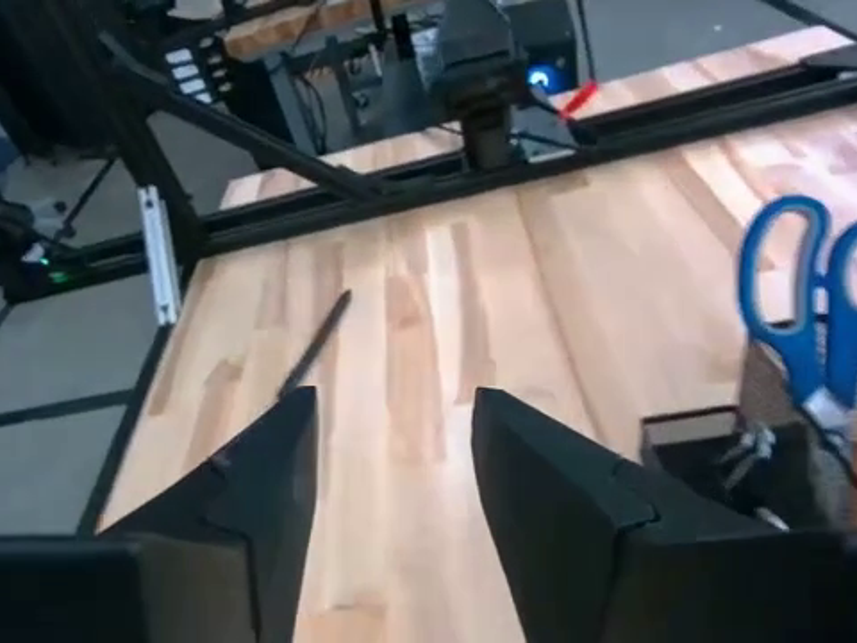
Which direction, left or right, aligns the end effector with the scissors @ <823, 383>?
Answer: Right.
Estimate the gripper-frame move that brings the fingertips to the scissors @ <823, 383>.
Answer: Right by 21.1 cm, down by 6.8 cm, forward by 14.5 cm.
